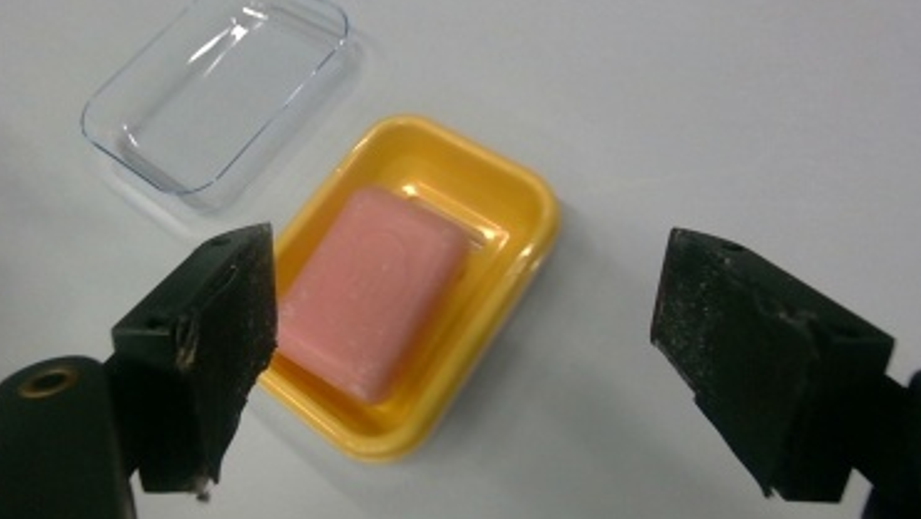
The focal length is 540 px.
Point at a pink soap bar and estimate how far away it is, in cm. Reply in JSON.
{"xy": [381, 266], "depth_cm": 20.6}
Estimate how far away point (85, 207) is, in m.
0.28
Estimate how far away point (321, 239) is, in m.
0.23
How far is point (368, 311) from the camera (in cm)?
19.8
